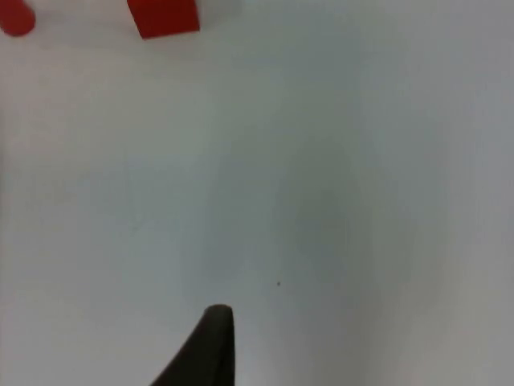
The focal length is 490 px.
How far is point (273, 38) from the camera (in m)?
0.402
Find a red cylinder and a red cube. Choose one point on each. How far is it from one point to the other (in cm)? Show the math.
Red cylinder: at (17, 19), depth ≈ 38.6 cm
Red cube: at (157, 18), depth ≈ 37.7 cm
Difference in the image plane ≈ 11.2 cm
Depth difference = 38.6 − 37.7 = 0.9 cm
Straight-line distance = √(difference in the image plane² + depth difference²) = √(11.2² + 0.9²) = 11.2 cm
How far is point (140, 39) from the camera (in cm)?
40.2
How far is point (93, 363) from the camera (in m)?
0.333
